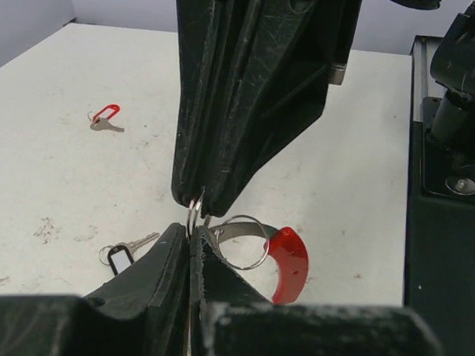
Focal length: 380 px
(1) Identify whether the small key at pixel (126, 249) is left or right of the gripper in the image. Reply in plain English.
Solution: It's left for the small key at pixel (126, 249).
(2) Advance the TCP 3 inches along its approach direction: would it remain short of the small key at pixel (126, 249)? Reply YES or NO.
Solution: YES
